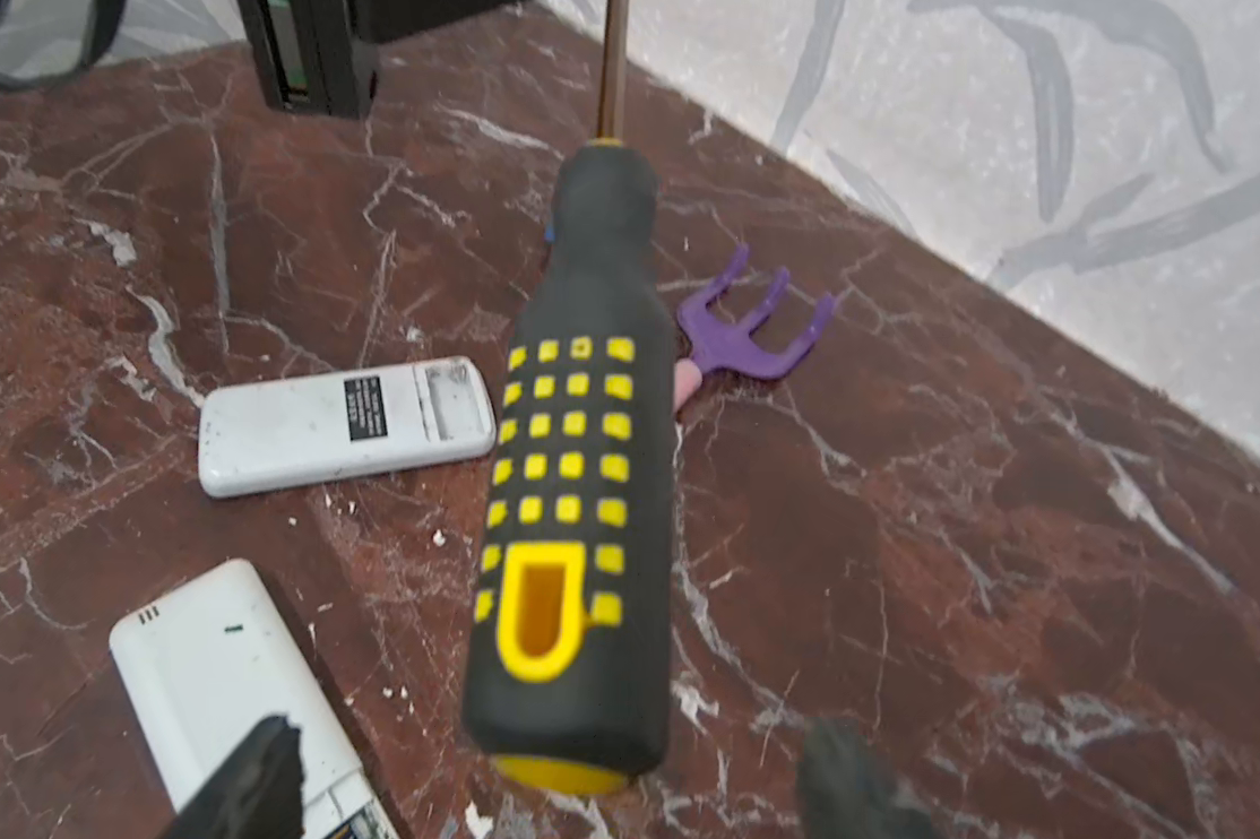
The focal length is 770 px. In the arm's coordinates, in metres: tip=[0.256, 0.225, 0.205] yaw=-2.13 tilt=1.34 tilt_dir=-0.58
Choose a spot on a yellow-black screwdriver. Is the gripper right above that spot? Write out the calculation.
Yellow-black screwdriver: at (569, 524)
Where the gripper would land: (531, 753)
Error right in the picture ~ 0.001 m
Error up in the picture ~ 0.011 m
Picture right, in the arm's axes = (cos(yaw), sin(yaw)) = (cos(-2.13), sin(-2.13)) = (-0.531, -0.848)
Picture up, in the arm's axes = (-sin(yaw), cos(yaw)) = (0.848, -0.531)
Move = error right * picture right + error up * picture up = 0.001 * (-0.531, -0.848) + 0.011 * (0.848, -0.531) = (0.009, -0.007) m
New position = tip + move = (0.256, 0.225) + (0.009, -0.007) = (0.265, 0.218) m
Distance to move = sqrt(0.009**2 + (-0.007)**2) = 0.011 m
Lined up (within 0.02 m)? 0.011 < 0.02, so yes
